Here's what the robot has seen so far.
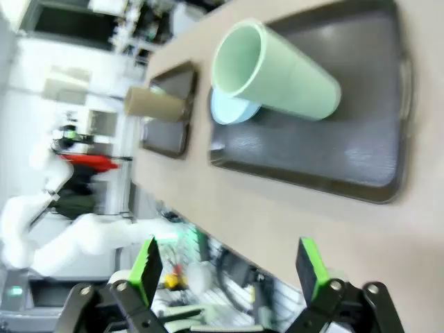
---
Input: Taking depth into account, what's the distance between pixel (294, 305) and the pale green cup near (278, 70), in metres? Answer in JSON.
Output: {"result_m": 0.52}
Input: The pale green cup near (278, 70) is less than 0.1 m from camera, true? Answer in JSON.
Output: {"result": false}
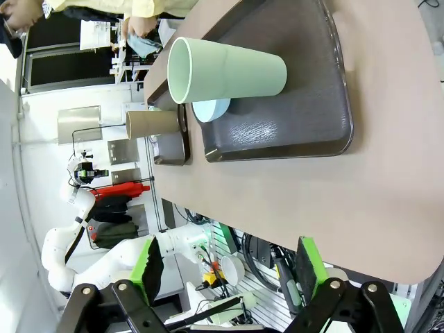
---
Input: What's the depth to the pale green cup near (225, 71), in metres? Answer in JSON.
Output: {"result_m": 0.29}
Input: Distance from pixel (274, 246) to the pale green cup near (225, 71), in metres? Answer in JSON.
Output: {"result_m": 0.50}
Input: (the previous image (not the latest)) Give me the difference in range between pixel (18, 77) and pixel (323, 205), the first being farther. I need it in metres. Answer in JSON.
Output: {"result_m": 2.69}
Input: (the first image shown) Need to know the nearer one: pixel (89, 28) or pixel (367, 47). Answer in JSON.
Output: {"result": "pixel (367, 47)"}
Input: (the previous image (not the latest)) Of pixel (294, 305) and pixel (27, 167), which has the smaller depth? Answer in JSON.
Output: {"result": "pixel (294, 305)"}
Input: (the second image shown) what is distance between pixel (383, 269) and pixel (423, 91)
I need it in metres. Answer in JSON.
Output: {"result_m": 0.21}
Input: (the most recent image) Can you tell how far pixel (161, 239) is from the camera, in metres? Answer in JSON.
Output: {"result_m": 1.01}
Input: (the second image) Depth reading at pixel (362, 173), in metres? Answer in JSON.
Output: {"result_m": 0.28}
